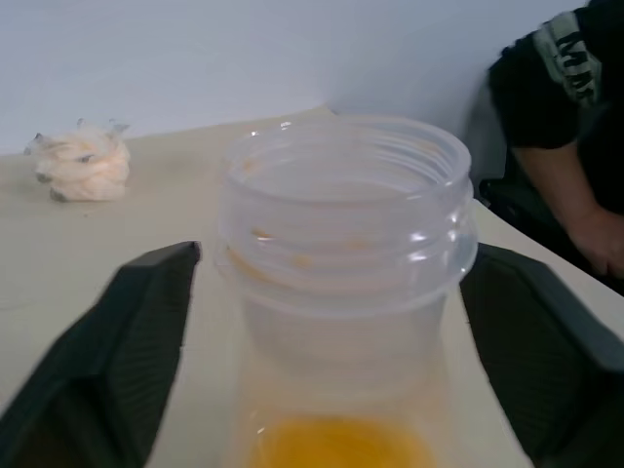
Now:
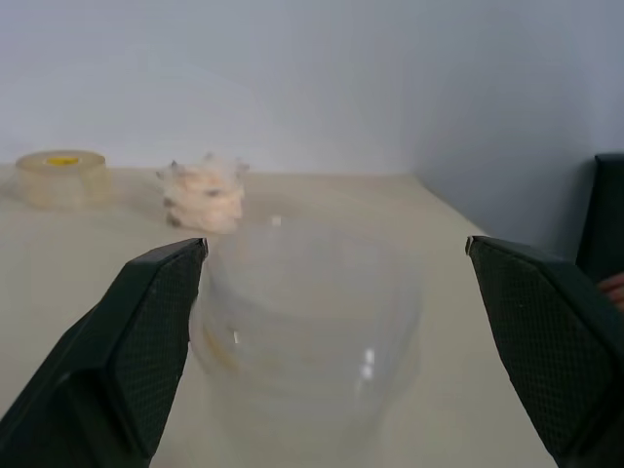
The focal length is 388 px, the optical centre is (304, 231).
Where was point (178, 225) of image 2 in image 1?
[64, 200]
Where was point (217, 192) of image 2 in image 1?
[90, 157]
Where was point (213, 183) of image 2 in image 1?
[84, 149]
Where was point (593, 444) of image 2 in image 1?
on the gripper
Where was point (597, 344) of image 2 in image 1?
on the gripper
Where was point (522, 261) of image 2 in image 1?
on the gripper
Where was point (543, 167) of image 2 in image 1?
[464, 71]
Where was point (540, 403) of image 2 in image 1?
on the gripper
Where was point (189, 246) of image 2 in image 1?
on the gripper
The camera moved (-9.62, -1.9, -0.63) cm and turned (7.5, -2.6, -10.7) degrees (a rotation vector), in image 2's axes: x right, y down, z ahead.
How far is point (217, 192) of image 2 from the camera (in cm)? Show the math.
Match in image 1: (90, 157)
Lens distortion: small
Without the rotation = (90, 157) rotated by (-7.5, 2.6, 10.7) degrees = (129, 175)
Parallax in x = 129 - 217 = -88 px
Pixels from centre = 129 - 304 = -175 px
Depth = (focal length * move right - pixels from centre * move ahead) / parallax = (388 * (-9.62) - (-175) * (-0.63)) / (-88) = (-3732.56 - 110.25) / (-88) = -3842.81 / (-88) = 43.7 cm
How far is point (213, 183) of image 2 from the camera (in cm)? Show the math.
Match in image 1: (84, 149)
Lens distortion: small
Without the rotation = (84, 149) rotated by (-7.5, 2.6, 10.7) degrees = (125, 166)
Parallax in x = 125 - 213 = -88 px
Pixels from centre = 125 - 304 = -179 px
Depth = (focal length * move right - pixels from centre * move ahead) / parallax = (388 * (-9.62) - (-179) * (-0.63)) / (-88) = (-3732.56 - 112.77) / (-88) = -3845.33 / (-88) = 43.7 cm
